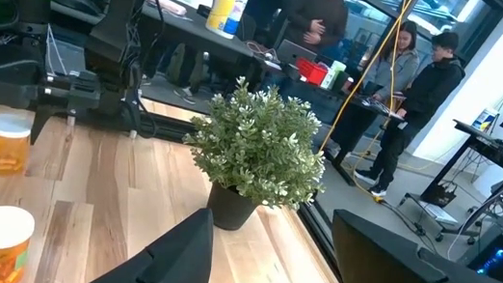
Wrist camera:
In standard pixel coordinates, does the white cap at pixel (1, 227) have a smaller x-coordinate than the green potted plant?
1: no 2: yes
2: yes
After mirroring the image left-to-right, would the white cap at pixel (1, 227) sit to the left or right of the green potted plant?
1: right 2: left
1: right
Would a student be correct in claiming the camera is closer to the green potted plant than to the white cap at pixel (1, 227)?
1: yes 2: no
2: no
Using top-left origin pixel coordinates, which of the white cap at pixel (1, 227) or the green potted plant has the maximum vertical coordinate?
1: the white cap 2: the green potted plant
1: the white cap
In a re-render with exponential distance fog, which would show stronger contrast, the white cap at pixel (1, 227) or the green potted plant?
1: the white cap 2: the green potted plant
1: the white cap
